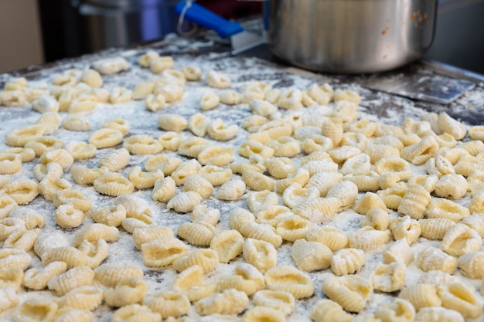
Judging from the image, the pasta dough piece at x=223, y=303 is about 3.1 centimeters long.
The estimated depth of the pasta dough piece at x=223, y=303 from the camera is 55.8 centimeters.
